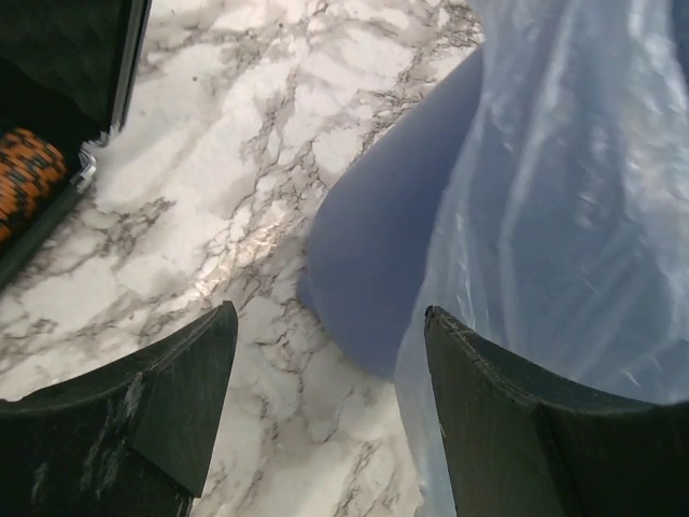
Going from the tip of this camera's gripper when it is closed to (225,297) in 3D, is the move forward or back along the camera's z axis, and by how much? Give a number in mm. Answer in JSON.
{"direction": "forward", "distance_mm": 192}

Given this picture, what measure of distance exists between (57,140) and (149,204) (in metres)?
0.074

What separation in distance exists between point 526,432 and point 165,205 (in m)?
0.333

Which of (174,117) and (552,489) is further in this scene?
(174,117)

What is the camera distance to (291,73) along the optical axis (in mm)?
434

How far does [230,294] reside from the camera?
0.344 m

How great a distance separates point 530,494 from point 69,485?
0.073 metres

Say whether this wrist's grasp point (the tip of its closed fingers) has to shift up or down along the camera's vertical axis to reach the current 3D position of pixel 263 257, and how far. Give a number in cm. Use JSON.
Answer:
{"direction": "up", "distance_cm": 2.4}

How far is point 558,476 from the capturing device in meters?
0.059

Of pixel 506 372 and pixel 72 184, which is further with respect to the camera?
pixel 72 184

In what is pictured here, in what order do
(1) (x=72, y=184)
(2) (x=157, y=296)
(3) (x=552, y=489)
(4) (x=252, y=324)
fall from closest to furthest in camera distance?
1. (3) (x=552, y=489)
2. (1) (x=72, y=184)
3. (2) (x=157, y=296)
4. (4) (x=252, y=324)

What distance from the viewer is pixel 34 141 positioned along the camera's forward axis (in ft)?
0.874

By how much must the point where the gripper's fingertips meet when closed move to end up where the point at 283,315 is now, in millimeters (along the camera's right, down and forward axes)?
(-48, 25, 211)

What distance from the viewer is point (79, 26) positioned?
238mm

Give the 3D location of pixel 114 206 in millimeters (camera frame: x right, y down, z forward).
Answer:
(-179, -44, 322)

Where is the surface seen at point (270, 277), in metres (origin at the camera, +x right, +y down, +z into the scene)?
(-0.066, 0.012, 0.364)

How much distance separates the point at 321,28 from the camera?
0.471 metres

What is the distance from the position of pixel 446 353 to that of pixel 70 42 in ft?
0.919

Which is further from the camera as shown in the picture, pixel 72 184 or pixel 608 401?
pixel 72 184

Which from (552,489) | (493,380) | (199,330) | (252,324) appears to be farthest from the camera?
(252,324)

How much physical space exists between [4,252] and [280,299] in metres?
0.190

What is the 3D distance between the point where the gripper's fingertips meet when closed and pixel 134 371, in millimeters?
72

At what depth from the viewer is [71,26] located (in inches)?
9.46

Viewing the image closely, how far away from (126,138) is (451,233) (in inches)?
11.59

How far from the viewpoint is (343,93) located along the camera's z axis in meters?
0.460

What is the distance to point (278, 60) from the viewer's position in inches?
16.96

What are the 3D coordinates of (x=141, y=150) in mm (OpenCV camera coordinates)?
(-169, -93, 343)
